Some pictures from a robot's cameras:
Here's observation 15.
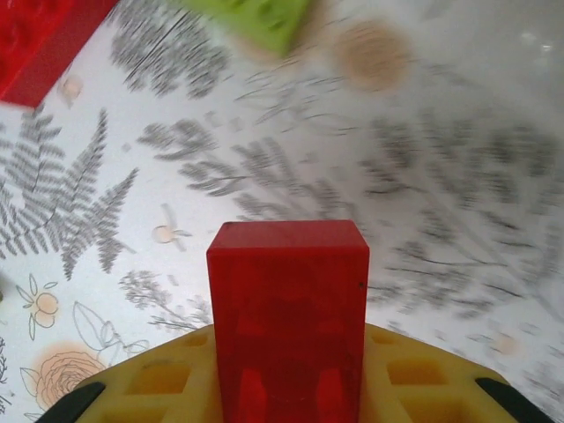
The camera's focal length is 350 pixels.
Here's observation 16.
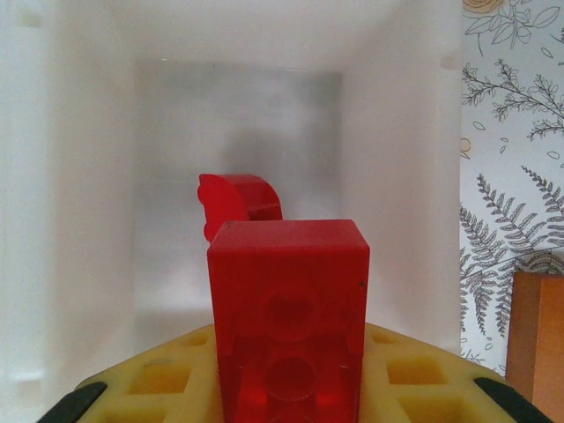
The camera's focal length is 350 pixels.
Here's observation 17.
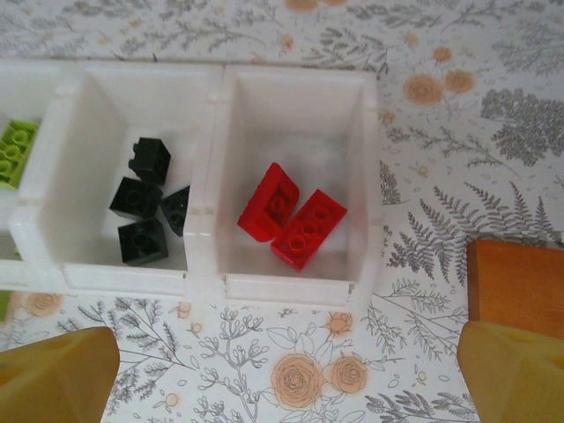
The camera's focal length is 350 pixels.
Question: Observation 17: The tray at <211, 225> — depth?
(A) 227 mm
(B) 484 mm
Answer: (A) 227 mm

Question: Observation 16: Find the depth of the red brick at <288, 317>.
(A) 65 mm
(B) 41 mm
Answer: (A) 65 mm

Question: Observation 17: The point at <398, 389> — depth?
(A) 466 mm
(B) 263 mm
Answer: (B) 263 mm

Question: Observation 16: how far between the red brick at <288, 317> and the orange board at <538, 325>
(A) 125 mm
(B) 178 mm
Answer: (B) 178 mm

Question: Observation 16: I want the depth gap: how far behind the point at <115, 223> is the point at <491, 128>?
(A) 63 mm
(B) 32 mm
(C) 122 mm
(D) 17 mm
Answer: (A) 63 mm

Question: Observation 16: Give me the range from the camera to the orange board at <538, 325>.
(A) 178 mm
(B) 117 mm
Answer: (A) 178 mm

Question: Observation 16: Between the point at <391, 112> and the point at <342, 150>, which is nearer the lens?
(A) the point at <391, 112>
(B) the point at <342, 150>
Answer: (A) the point at <391, 112>

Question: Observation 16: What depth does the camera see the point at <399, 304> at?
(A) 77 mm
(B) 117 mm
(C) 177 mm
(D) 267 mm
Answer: (B) 117 mm

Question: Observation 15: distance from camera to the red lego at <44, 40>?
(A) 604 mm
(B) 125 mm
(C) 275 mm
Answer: (B) 125 mm

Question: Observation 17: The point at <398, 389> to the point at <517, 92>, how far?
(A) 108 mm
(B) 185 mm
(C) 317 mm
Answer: (C) 317 mm

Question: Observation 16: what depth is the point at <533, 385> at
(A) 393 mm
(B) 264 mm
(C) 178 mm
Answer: (C) 178 mm

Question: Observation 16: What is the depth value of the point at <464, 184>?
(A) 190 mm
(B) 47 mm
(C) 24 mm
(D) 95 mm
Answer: (A) 190 mm

